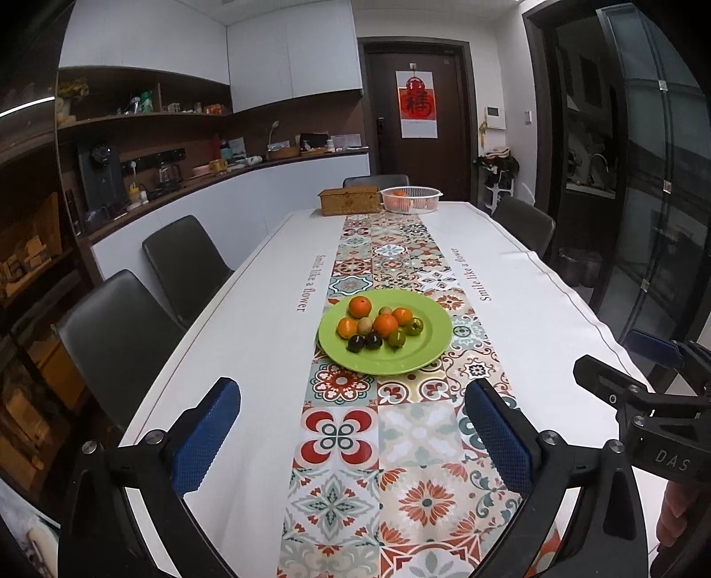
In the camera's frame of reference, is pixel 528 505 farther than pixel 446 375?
No

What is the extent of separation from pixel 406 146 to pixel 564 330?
227.2 cm

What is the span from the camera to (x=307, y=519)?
0.696ft

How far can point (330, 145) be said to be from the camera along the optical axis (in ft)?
6.35

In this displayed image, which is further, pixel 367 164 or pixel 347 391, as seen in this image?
pixel 367 164

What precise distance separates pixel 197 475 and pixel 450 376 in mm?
353

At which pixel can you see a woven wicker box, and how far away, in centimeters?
(350, 202), 109.0 centimeters

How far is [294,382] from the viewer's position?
0.38 metres

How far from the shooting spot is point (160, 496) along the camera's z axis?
4.3 centimetres

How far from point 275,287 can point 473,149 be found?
2.23 metres

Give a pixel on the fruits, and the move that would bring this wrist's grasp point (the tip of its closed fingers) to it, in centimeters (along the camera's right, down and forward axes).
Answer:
(380,327), offset (4.5, 0.5, 29.5)

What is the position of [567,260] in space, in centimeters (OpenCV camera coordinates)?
(172.8, -33.5, 167.3)

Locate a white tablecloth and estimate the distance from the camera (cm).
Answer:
(267, 311), 54.9 cm

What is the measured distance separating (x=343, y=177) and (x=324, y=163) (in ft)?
0.61

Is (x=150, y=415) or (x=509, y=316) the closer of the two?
(x=150, y=415)

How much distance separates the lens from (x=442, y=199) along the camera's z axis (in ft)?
7.83

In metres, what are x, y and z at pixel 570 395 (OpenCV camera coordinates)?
(0.316, 0.135, 0.285)

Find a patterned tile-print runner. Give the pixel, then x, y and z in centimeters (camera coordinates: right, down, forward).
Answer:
(356, 445), at (0.5, 16.7, 28.9)

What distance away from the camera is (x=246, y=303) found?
58.4 cm

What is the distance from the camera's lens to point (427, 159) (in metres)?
2.20

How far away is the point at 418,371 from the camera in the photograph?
1.235ft

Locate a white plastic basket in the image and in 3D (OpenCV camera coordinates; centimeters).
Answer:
[411,199], at (23.1, -40.0, 99.5)
